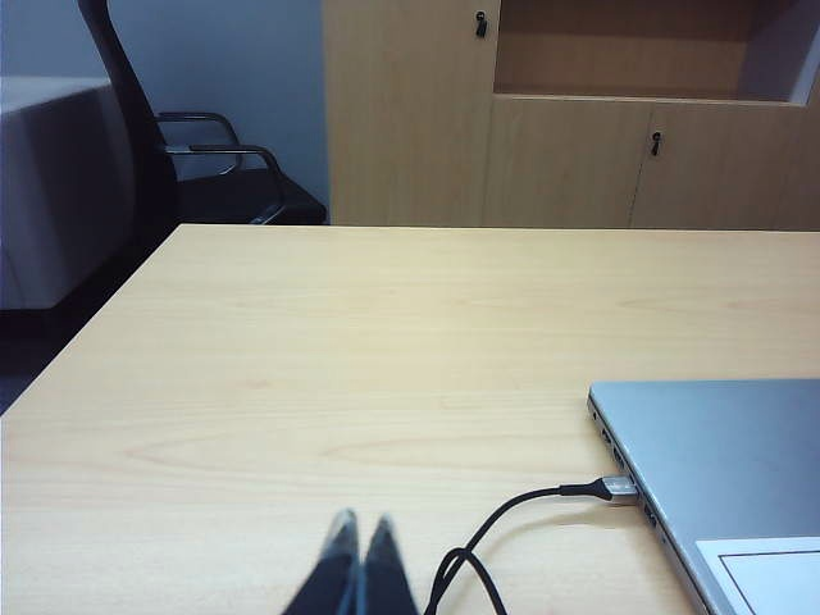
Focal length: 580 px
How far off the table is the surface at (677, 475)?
21 mm
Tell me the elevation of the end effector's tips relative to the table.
159 mm
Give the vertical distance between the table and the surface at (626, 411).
22 mm
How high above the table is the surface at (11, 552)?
0 mm
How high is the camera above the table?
236 mm
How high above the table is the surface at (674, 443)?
21 mm
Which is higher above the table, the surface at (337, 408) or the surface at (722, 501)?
the surface at (722, 501)
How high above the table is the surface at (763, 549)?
20 mm
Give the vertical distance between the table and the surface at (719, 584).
20 mm
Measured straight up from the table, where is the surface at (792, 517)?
20 mm
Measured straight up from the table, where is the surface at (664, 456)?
21 mm
